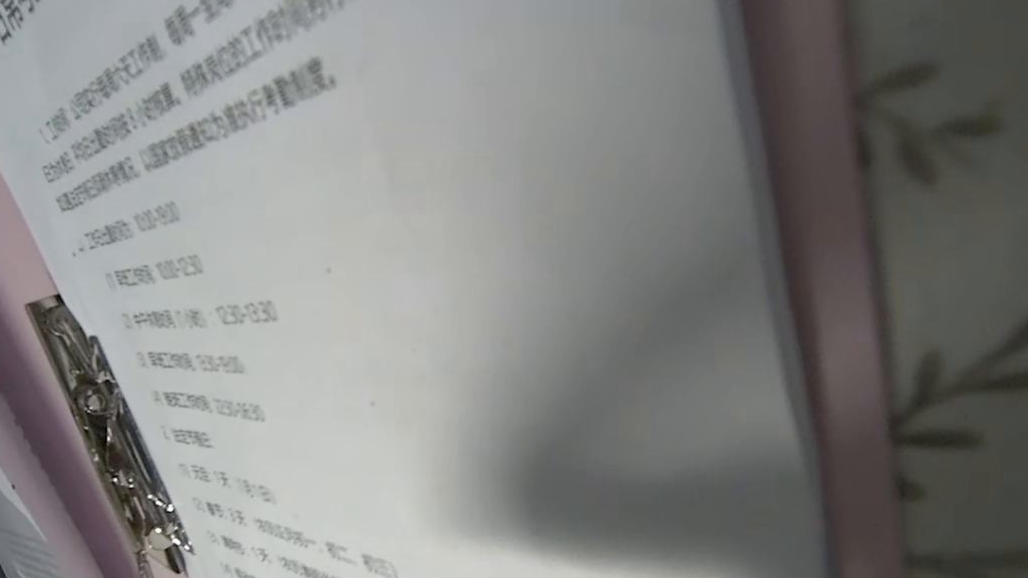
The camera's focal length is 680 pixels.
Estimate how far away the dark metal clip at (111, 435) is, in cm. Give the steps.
Real size ≈ 8.3 cm
Opposite edges: (58, 298), (160, 561)
Size in the image = √((160 - 58)² + (561 - 298)²) = 282 px
Depth = focal length × real size / size in the image = 680 × 8.3 / 282 = 20.0 cm
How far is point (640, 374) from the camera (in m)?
0.073
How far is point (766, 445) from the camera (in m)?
0.067
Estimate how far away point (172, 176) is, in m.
0.115
